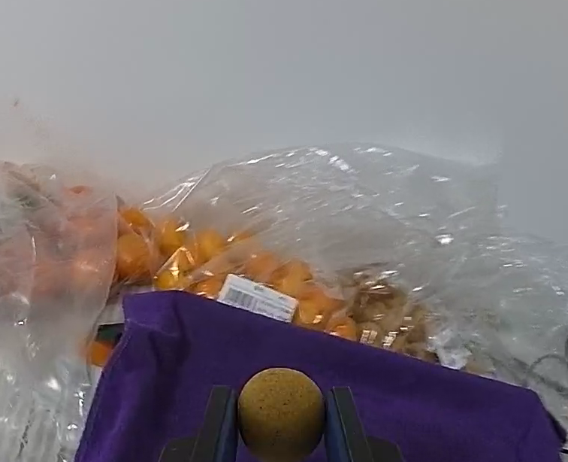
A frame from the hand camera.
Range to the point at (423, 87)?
38.0 cm
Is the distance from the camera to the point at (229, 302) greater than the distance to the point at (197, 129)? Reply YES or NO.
NO
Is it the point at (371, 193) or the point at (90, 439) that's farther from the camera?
the point at (371, 193)
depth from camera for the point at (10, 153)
37.3 cm
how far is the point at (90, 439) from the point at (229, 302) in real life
15.1 cm
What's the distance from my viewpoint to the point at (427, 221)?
32.8 cm
